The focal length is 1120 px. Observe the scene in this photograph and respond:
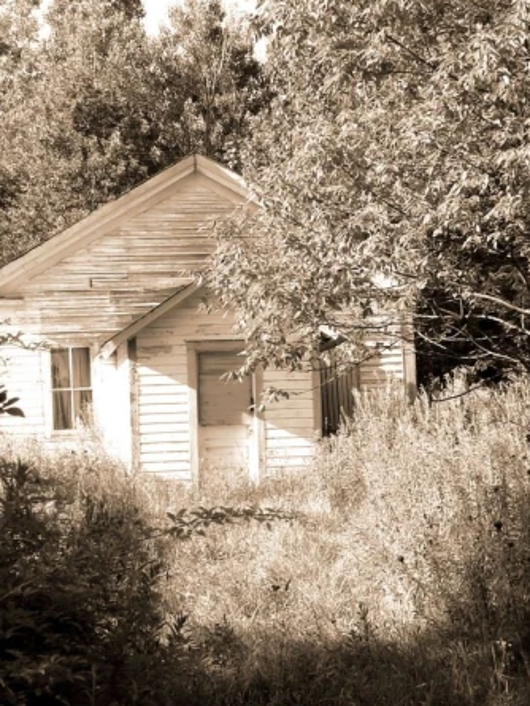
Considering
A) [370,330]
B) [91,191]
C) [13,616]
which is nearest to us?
[13,616]

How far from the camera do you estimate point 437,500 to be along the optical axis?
24.1ft

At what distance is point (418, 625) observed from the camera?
6.16m

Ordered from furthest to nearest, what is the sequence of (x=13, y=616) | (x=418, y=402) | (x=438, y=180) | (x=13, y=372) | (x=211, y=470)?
(x=13, y=372)
(x=211, y=470)
(x=418, y=402)
(x=438, y=180)
(x=13, y=616)

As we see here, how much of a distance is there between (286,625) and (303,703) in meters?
1.18

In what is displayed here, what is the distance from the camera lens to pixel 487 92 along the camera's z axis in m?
8.24

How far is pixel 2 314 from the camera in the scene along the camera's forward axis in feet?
69.6

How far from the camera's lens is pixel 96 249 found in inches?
809

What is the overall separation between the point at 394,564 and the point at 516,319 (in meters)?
8.63

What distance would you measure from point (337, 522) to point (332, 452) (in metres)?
4.16

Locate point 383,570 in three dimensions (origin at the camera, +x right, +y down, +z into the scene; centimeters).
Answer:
(76, 140, 716)

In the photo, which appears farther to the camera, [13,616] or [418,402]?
[418,402]

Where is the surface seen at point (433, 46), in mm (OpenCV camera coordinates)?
(1380, -2499, 9160)

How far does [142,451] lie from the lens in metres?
17.2

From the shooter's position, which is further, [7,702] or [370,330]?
[370,330]

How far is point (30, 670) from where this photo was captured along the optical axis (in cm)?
319

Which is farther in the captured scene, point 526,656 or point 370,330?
point 370,330

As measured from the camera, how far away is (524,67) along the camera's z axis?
25.4ft

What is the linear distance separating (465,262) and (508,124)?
210 cm

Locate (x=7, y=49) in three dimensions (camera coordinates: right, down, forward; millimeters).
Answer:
(-7986, -9384, 34774)

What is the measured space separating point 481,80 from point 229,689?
4585 millimetres

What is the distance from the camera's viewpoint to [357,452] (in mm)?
13069

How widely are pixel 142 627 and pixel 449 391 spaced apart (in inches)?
391
